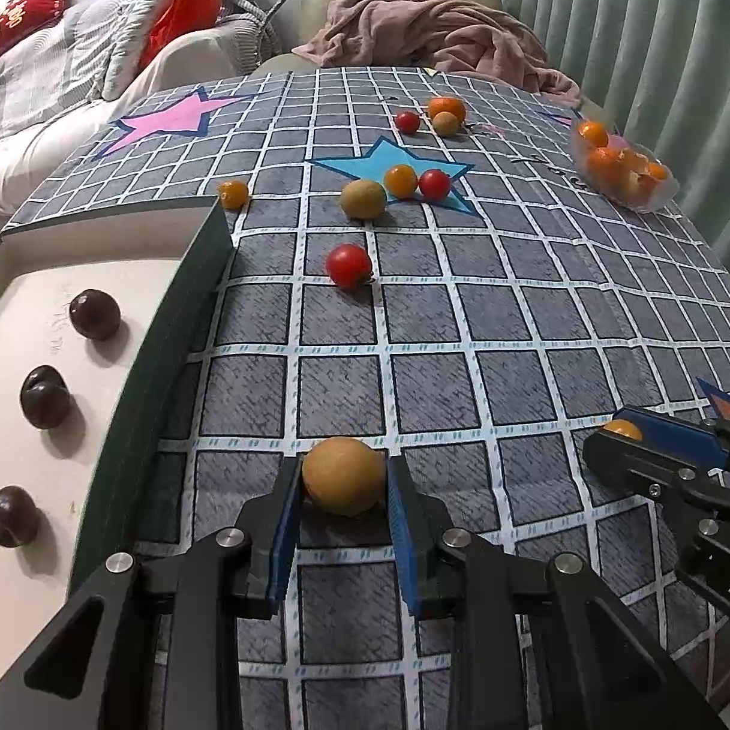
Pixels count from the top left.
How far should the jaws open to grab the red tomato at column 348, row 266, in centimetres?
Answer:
About 2.3 centimetres.
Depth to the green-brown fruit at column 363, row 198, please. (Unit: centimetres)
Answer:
About 19.6 centimetres.
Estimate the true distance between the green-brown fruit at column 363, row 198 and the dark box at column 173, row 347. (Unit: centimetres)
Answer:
About 13.3 centimetres.
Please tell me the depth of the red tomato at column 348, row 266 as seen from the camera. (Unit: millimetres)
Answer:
About 167 millimetres.
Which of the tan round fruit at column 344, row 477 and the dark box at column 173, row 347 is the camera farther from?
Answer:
The dark box.
